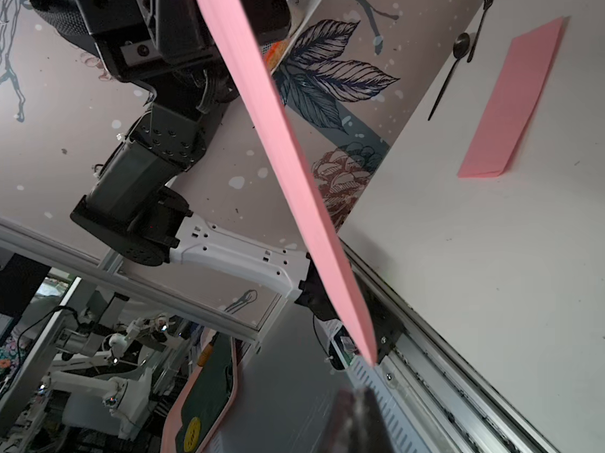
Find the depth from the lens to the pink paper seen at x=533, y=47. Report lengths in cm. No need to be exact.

I'd estimate 66cm.

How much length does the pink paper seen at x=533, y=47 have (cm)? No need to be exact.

Probably 31cm.

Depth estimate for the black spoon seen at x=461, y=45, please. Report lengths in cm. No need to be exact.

Somewhere near 82cm.

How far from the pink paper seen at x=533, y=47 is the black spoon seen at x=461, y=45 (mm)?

About 190mm.

